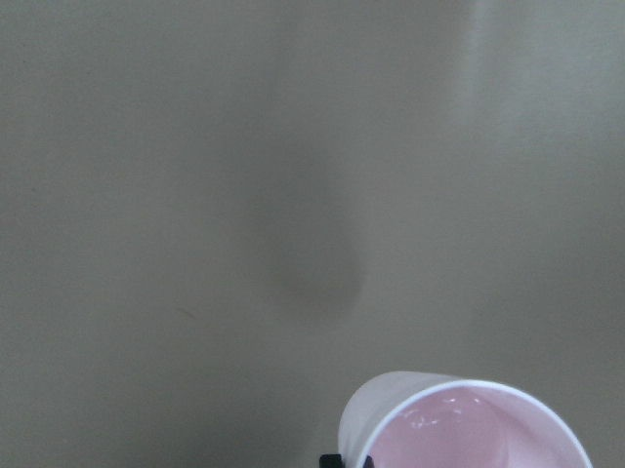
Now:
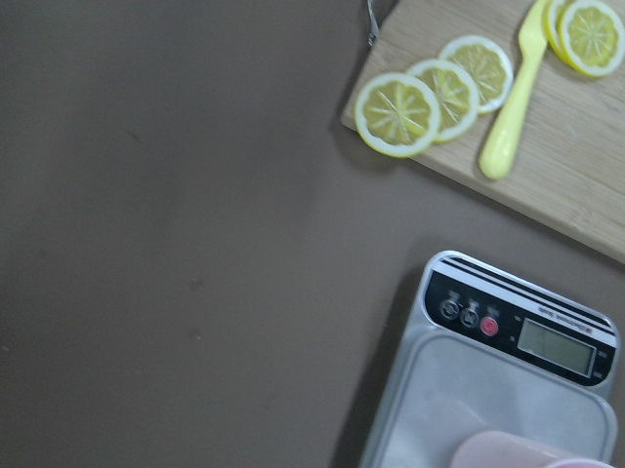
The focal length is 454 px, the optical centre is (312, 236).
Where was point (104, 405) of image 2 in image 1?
out of view
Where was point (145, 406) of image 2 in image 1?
out of view
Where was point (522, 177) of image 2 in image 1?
out of view
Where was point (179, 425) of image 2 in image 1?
out of view
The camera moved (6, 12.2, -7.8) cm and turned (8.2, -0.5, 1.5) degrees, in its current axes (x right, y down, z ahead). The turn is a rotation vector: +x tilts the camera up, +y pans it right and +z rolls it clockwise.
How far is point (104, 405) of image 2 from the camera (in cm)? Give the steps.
In image 1: out of view, so can't triangulate
Depth ≈ 31.1 cm
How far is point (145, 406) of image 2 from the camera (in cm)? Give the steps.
In image 1: out of view, so can't triangulate
Depth ≈ 31.3 cm
